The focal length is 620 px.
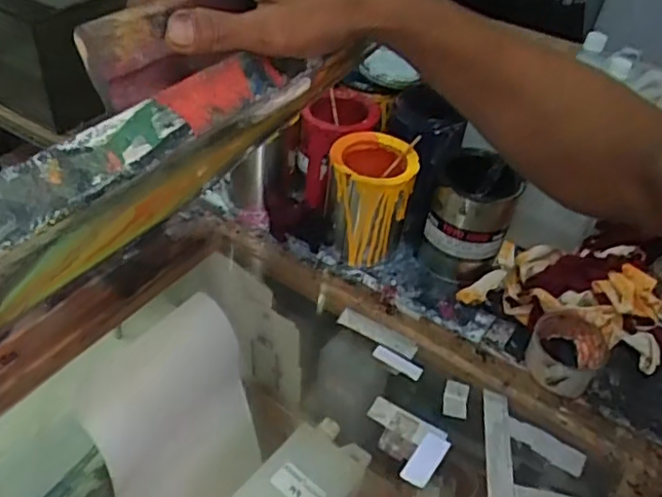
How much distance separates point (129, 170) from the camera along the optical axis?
0.911 ft

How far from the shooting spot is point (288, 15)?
13.25 inches

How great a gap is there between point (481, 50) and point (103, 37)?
231 millimetres

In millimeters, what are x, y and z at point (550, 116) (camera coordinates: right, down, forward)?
(142, -86, 415)

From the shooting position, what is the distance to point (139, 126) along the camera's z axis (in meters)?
0.286

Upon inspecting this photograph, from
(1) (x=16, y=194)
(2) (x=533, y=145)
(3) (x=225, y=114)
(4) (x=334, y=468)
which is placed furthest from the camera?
(4) (x=334, y=468)

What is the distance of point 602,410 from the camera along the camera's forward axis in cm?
69.9

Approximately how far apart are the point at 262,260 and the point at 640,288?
0.467m

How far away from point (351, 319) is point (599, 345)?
277 millimetres

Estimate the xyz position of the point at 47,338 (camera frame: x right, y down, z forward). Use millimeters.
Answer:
(-319, 101, 687)

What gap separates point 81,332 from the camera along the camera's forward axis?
0.707 m

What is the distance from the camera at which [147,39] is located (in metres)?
0.330

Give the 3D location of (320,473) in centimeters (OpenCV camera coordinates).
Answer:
(-1.2, 25.2, 69.8)

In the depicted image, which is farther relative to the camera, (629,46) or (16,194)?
(629,46)

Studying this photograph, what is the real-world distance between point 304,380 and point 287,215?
25.2cm

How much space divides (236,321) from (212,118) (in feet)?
2.156

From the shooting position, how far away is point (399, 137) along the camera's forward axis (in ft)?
2.738

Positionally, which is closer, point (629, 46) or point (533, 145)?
point (533, 145)

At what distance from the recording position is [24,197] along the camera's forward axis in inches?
9.72

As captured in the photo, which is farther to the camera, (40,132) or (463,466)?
(40,132)

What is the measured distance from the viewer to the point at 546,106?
415 mm

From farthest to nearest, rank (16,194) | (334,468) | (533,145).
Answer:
(334,468) > (533,145) > (16,194)

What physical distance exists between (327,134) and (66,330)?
408 mm
